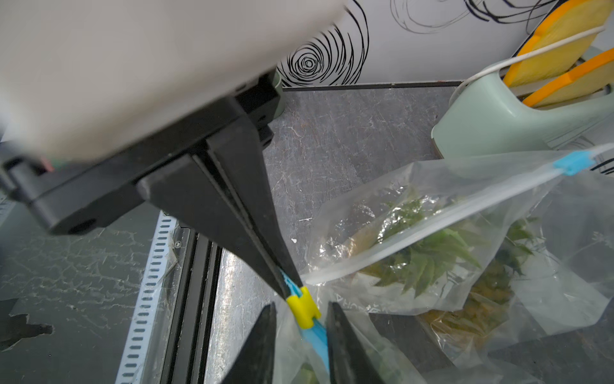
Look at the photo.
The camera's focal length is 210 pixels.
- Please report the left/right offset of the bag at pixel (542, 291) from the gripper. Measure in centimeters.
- Roughly 28.9 cm right.
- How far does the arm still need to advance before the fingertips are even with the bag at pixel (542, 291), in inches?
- Something like 4.7 in.
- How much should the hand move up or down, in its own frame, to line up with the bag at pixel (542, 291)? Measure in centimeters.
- Go 12.7 cm down.
